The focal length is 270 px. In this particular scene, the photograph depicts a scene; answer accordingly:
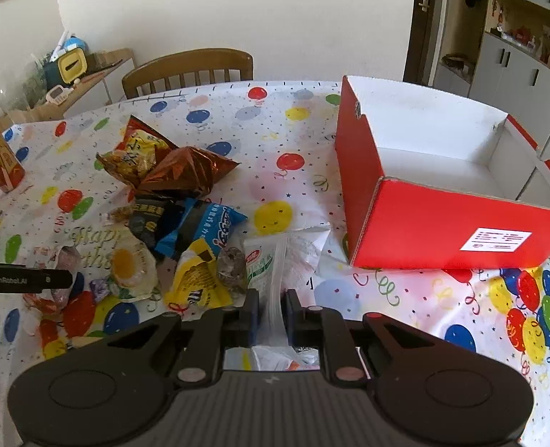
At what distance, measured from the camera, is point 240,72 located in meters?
0.74

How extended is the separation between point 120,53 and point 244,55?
2.265 feet

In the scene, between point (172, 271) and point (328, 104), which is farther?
point (328, 104)

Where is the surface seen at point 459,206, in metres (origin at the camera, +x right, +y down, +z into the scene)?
(0.131, -0.013, 0.158)

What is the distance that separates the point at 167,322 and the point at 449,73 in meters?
3.06

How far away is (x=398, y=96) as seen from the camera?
297mm

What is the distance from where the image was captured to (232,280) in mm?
209

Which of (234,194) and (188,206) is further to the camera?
(234,194)

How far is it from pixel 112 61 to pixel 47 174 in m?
0.85

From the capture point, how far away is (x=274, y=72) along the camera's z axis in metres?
1.09

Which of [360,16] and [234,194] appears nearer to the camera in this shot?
[234,194]

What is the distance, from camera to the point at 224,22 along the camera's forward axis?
2.928ft

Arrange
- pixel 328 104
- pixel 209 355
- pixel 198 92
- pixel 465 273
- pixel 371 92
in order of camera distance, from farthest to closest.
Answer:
1. pixel 198 92
2. pixel 328 104
3. pixel 371 92
4. pixel 465 273
5. pixel 209 355

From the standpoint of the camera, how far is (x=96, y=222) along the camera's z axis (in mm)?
285

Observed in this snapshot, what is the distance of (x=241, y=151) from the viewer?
361 millimetres

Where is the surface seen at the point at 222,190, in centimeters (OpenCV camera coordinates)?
(-6.1, -3.8, 30.9)

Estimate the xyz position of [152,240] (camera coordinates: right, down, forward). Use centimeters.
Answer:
(-12.0, 1.6, 24.3)

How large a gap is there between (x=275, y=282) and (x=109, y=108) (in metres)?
0.63

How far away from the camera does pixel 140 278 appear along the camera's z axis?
0.696 ft

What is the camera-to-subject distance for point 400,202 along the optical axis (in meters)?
0.17

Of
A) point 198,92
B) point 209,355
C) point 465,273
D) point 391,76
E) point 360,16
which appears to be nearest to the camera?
point 209,355

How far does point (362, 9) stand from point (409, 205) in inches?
46.32

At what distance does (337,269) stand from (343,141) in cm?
15.5
